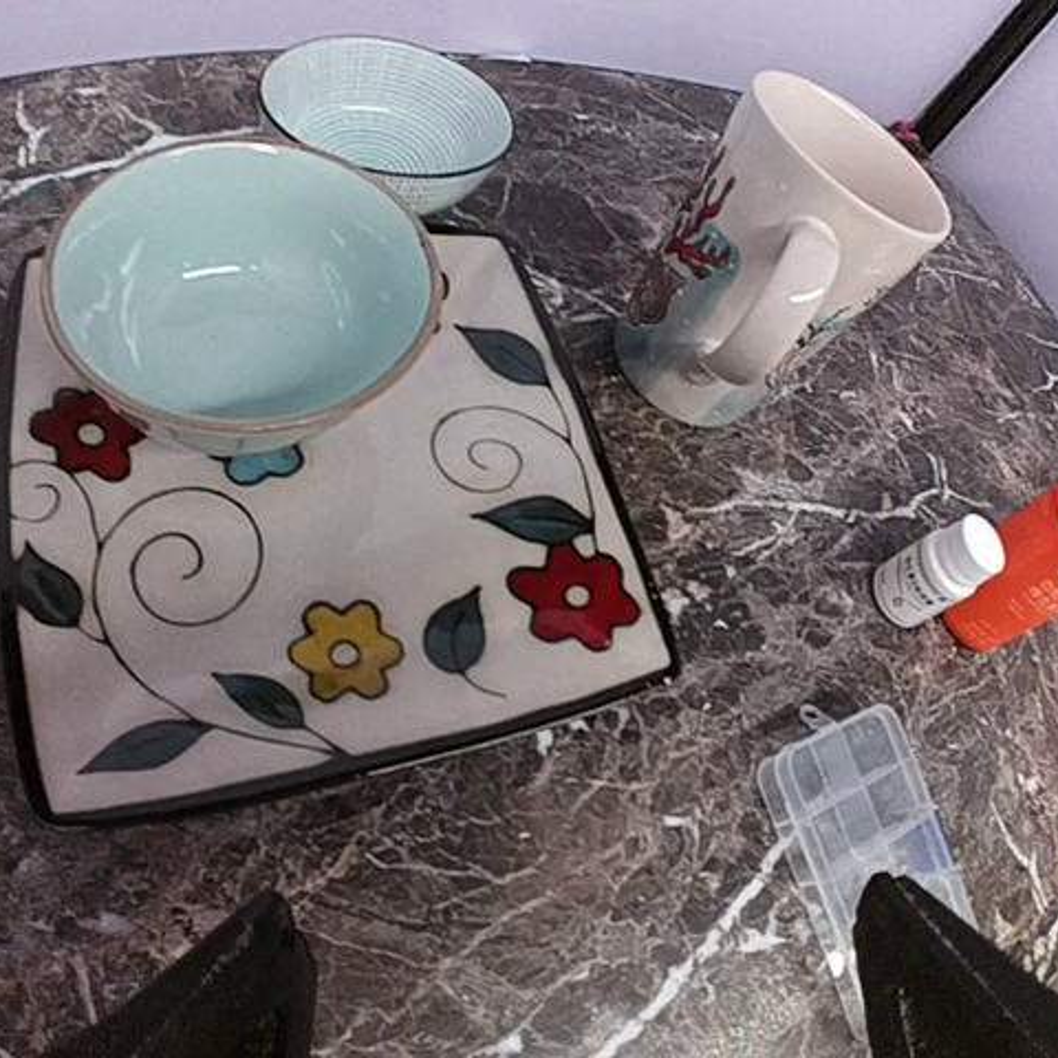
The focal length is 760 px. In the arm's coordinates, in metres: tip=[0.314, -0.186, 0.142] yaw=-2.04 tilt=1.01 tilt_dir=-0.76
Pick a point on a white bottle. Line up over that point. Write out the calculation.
White bottle: pixel (953, 560)
Going straight down, the gripper lands at: (402, 929)
Gap right in the image: about 0.207 m
Gap up in the image: about 0.135 m
Image right, in the arm's axes = (cos(yaw), sin(yaw)) = (cos(-2.04), sin(-2.04)) = (-0.452, -0.892)
Image up, in the arm's axes = (-sin(yaw), cos(yaw)) = (0.892, -0.452)
Move = gap right * image right + gap up * image up = 0.207 * (-0.452, -0.892) + 0.135 * (0.892, -0.452) = (0.027, -0.246) m
Goal = tip + move = (0.314, -0.186) + (0.027, -0.246) = (0.341, -0.432) m
Length of the move = sqrt(0.027^2 + (-0.246)^2) = 0.247 m
Lined up already (within 0.02 m)? 0.247 >= 0.02, so no
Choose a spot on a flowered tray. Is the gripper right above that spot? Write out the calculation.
Flowered tray: pixel (400, 589)
Going straight down, the gripper lands at: (402, 929)
Gap right in the image: about -0.010 m
Gap up in the image: about 0.104 m
Image right, in the arm's axes = (cos(yaw), sin(yaw)) = (cos(-2.04), sin(-2.04)) = (-0.452, -0.892)
Image up, in the arm's axes = (-sin(yaw), cos(yaw)) = (0.892, -0.452)
Move = gap right * image right + gap up * image up = -0.010 * (-0.452, -0.892) + 0.104 * (0.892, -0.452) = (0.097, -0.038) m
Goal = tip + move = (0.314, -0.186) + (0.097, -0.038) = (0.411, -0.224) m
Length of the move = sqrt(0.097^2 + (-0.038)^2) = 0.104 m
Lined up (within 0.02 m)? 0.104 >= 0.02, so no
